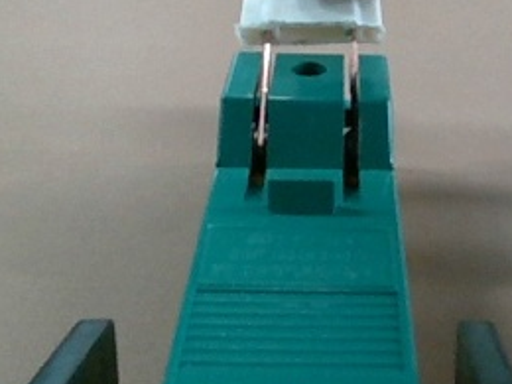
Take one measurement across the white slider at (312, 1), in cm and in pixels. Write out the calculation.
Physical span ≈ 3.8 cm
Opposite edges: (242, 4), (378, 0)
Apparent span = √((378 - 242)² + (4 - 0)²) = 136 px
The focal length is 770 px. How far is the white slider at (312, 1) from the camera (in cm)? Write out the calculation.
Distance = focal length · physical span / apparent span = 770 · 3.8 / 136 = 21.5 cm
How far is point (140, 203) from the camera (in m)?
0.221
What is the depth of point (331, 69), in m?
0.192
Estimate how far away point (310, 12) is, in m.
0.205
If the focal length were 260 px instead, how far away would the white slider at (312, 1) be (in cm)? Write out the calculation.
Distance = focal length · physical span / apparent span = 260 · 3.8 / 136 = 7.3 cm
